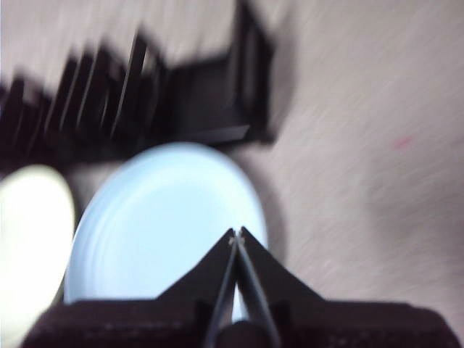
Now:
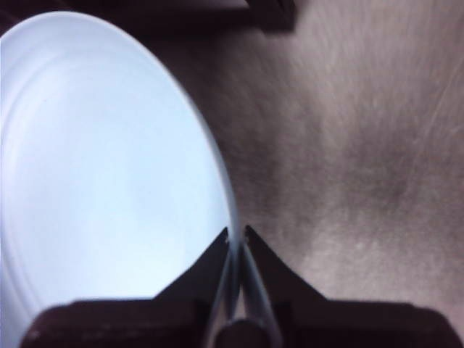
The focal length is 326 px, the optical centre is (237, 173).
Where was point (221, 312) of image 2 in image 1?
on the gripper
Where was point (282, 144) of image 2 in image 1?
[276, 204]
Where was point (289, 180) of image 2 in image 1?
[282, 227]
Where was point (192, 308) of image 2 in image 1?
on the gripper
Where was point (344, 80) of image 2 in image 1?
[310, 163]
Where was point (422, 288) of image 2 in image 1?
[374, 290]
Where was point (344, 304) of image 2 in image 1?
on the gripper
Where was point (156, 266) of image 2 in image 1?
hidden
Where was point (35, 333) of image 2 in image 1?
on the gripper
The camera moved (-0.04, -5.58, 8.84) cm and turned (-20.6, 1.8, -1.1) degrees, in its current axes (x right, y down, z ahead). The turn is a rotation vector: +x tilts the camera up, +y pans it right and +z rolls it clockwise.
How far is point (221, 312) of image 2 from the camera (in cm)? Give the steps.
Same point in image 1: it moves with the camera, so can't triangulate
Depth by eye ≈ 9.1 cm
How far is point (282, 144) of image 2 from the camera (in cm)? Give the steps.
Same point in image 1: (276, 204)
Lens distortion: small
With the camera's turn undone = (276, 204) rotated by (20.6, -1.8, 1.1) degrees = (267, 85)
Disparity in y = 85 - 144 = -59 px
Pixels from centre = 85 - 173 = -88 px
Depth = (focal length · move down - pixels from centre · move ahead) / disparity = (326 · (-5.58) - (-88) · 8.84) / (-59) = (-1819.08 - (-777.92)) / (-59) = -1041.16 / (-59) = 17.6 cm
